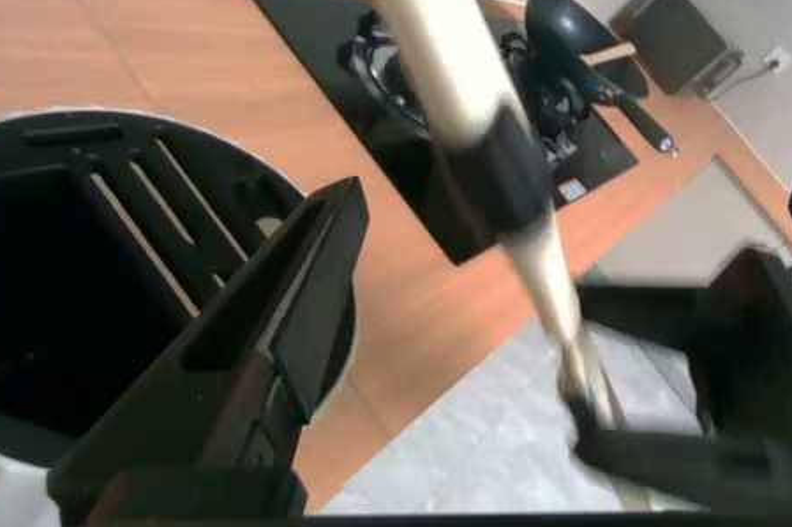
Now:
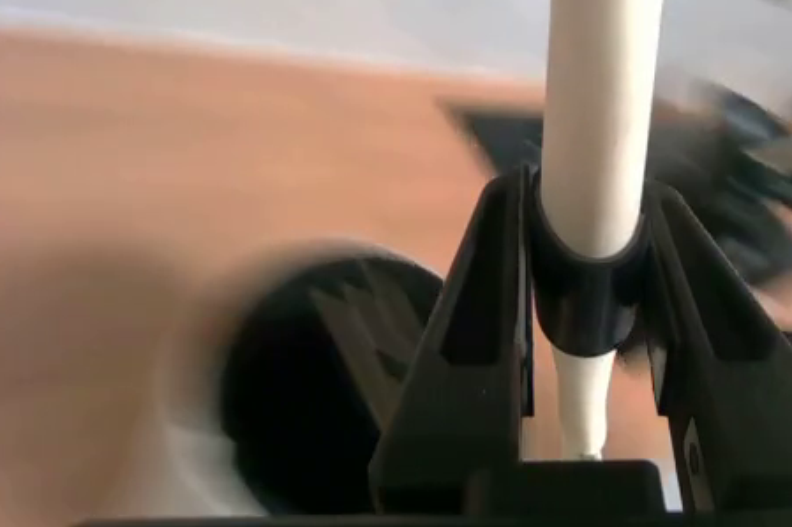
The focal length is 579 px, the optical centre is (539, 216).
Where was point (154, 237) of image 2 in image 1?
out of view
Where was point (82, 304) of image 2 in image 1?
out of view
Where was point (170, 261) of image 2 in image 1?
out of view
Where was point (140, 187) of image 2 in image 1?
out of view
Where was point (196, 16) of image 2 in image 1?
out of view
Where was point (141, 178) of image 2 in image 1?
out of view
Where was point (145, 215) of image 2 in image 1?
out of view
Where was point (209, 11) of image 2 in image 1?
out of view
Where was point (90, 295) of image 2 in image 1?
out of view
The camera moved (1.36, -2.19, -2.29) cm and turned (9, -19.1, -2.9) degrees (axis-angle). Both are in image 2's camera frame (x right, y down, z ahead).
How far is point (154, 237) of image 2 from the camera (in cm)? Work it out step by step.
In image 1: out of view, so can't triangulate
Depth ~ 44.3 cm
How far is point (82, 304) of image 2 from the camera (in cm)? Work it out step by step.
In image 1: out of view, so can't triangulate
Depth ~ 38.6 cm
